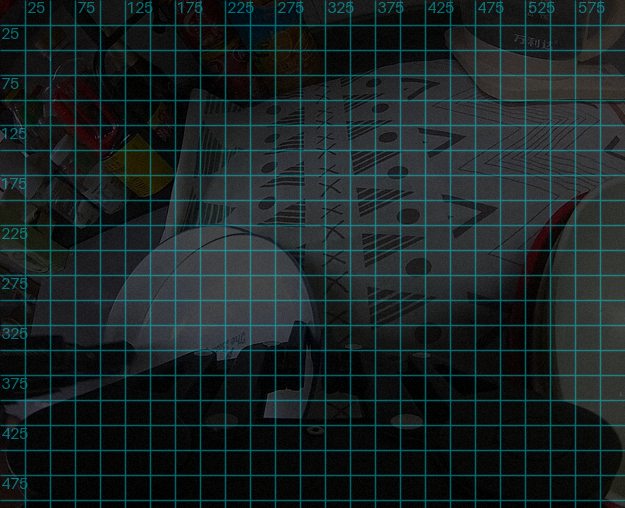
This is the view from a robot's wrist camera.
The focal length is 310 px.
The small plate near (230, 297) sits 19.8 centimeters from the camera.
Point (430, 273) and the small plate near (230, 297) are 13.4 centimeters apart.
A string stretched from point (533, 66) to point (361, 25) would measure 22.5 centimeters.
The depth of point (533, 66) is 20.4 centimeters.
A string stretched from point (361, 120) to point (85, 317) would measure 40.3 centimeters.
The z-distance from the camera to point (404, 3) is 30.6 centimeters.
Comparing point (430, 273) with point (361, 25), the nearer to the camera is point (430, 273).
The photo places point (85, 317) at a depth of 32.1 centimeters.
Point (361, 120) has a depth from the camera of 29.0 centimeters.
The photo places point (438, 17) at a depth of 30.0 centimeters.
